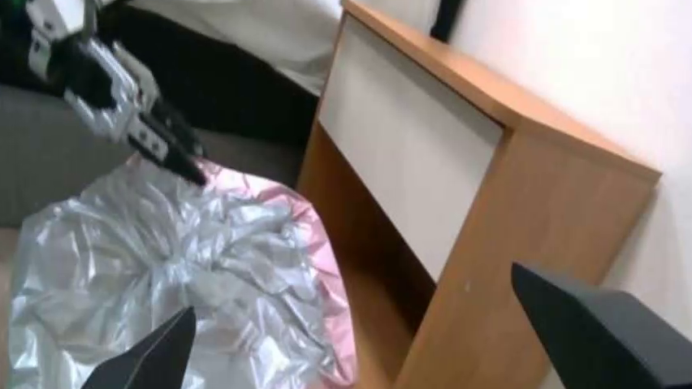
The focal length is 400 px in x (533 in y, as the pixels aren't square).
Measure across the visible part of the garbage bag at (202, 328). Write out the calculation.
Physical span: about 23.1 cm
Edges: (9, 328), (352, 328)
Span in the image = 352 - 9 = 343 px
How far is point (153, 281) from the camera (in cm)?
28.9
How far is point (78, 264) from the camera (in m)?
0.268
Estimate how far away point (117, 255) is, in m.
0.287
